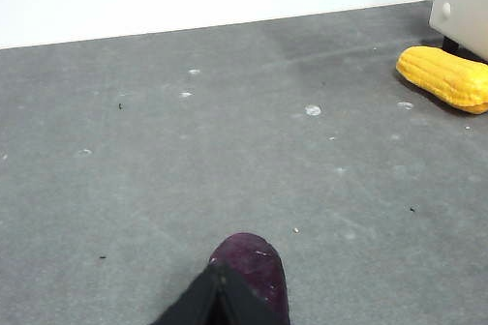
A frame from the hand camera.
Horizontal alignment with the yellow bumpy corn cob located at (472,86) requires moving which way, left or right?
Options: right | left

right

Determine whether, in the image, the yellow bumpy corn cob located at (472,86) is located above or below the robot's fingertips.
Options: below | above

above

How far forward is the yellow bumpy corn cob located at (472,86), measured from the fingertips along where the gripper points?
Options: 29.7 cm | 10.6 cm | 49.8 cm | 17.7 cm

29.7 cm

